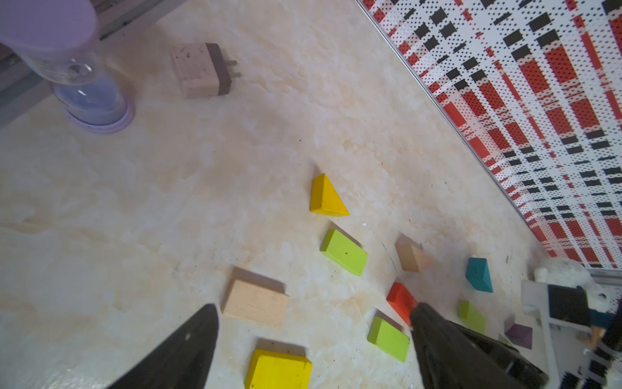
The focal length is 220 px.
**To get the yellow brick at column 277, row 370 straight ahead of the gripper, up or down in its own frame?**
down

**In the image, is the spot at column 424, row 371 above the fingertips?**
no

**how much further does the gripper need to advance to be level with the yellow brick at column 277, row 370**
5.2 cm

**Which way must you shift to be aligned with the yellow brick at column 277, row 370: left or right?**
left

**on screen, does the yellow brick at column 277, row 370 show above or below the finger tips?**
below

